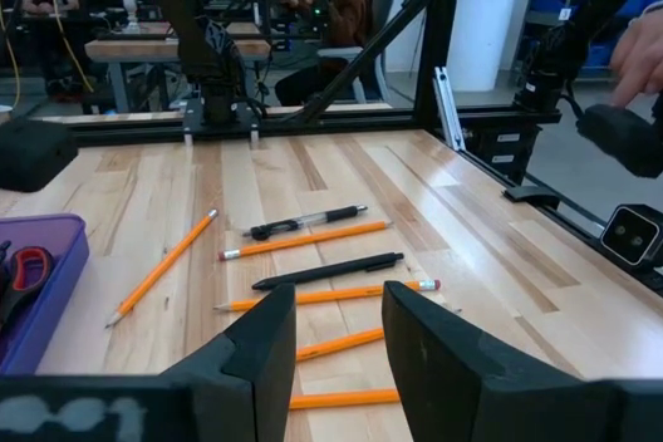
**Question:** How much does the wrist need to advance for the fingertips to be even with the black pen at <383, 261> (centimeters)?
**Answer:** around 25.1 centimeters

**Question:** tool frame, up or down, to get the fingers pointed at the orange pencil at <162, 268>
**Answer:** down

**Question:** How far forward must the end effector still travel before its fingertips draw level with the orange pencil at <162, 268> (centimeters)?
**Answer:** around 23.8 centimeters

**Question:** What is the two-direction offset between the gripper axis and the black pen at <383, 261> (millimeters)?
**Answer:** right by 61 millimeters and down by 102 millimeters

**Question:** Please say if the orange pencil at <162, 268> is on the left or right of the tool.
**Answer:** left

